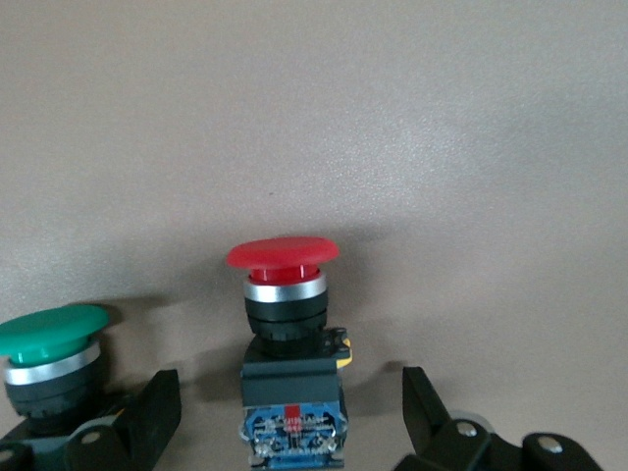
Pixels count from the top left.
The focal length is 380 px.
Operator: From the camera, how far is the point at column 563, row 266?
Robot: 0.153 m
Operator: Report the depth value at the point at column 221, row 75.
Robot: 0.148 m
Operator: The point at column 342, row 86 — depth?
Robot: 0.148 m
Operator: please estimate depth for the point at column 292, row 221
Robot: 0.153 m
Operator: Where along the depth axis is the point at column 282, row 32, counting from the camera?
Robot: 0.147 m
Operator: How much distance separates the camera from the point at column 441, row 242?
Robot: 0.152 m
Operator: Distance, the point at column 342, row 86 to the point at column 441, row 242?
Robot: 0.073 m
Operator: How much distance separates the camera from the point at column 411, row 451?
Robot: 0.158 m
